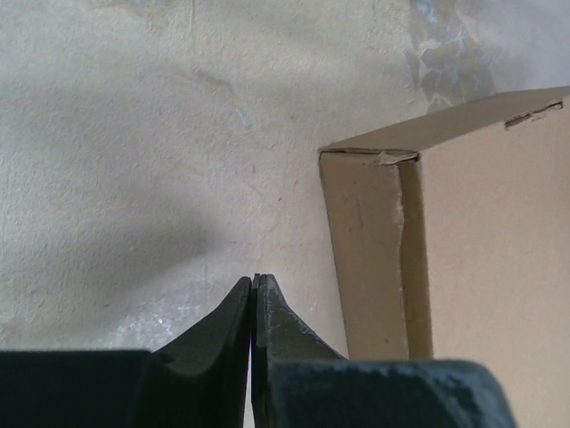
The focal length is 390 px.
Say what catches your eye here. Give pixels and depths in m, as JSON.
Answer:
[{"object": "box", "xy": [500, 249], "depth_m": 0.190}]

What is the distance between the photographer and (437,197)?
154 mm

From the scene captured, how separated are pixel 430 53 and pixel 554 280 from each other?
15.7 centimetres

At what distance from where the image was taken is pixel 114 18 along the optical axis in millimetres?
133

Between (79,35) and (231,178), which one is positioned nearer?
(79,35)

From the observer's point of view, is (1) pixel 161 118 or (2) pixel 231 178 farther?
(2) pixel 231 178

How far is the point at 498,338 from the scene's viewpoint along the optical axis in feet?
0.663

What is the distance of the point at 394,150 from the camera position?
6.14 inches

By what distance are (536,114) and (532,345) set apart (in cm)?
13.4

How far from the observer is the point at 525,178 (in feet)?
0.637

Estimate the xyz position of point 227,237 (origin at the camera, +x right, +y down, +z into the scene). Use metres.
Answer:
(-0.026, 0.011, 0.172)

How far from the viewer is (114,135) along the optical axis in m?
0.139

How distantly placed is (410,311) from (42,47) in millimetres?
171

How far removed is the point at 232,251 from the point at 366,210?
6.2 cm

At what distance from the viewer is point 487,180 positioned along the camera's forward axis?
0.174m

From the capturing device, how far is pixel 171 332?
163 millimetres

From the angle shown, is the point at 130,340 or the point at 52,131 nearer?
the point at 52,131

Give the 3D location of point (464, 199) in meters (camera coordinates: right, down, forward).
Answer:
(0.077, -0.006, 0.165)
